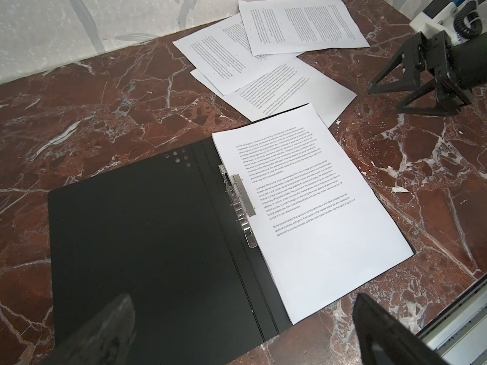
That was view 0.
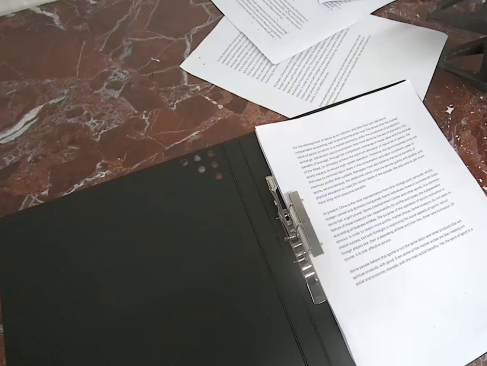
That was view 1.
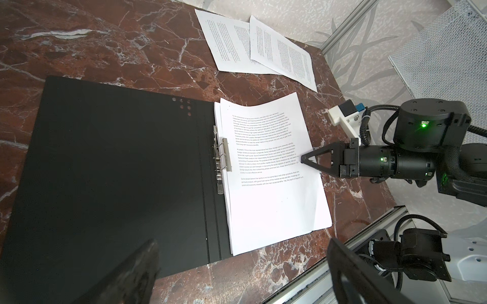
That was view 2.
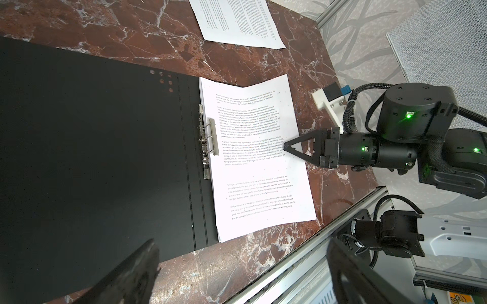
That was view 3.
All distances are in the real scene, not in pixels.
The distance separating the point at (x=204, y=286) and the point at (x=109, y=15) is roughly 45.8 centimetres.
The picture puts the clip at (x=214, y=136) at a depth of 31.8 centimetres.
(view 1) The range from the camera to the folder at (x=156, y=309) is 31.9 centimetres.
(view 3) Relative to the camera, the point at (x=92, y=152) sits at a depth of 23.8 centimetres.
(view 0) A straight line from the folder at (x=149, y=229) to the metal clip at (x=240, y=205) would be 14.1 centimetres long.
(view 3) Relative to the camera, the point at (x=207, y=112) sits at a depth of 34.7 centimetres.
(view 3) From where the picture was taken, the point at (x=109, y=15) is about 30.1 centimetres away.
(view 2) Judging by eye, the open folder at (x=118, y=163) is 27.4 centimetres from the camera.
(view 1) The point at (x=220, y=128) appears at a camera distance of 41.0 centimetres.
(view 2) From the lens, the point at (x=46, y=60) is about 28.1 centimetres away.
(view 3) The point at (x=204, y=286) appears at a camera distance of 26.7 centimetres.
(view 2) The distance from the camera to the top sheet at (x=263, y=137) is 43.5 centimetres.
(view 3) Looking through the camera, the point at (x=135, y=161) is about 26.1 centimetres away.
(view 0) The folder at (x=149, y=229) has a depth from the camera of 33.5 centimetres.
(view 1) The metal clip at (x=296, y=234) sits 33.0 centimetres from the camera.
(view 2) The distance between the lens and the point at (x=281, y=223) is 36.9 centimetres.
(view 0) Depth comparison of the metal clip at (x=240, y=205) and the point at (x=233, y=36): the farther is the point at (x=233, y=36).
